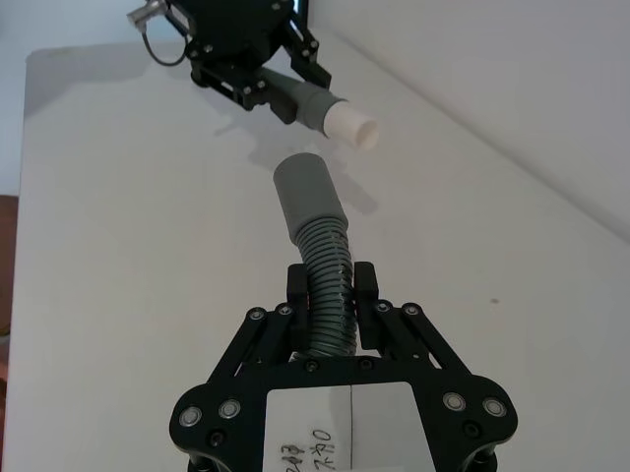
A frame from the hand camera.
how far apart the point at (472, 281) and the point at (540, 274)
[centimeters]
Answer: Approximately 5.4 centimeters
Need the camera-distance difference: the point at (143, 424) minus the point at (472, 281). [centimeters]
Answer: Approximately -6.4 centimeters
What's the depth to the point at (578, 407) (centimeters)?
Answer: Approximately 22.7 centimeters
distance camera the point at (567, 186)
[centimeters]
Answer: Approximately 37.8 centimeters
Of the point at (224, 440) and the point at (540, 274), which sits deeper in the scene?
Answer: The point at (540, 274)
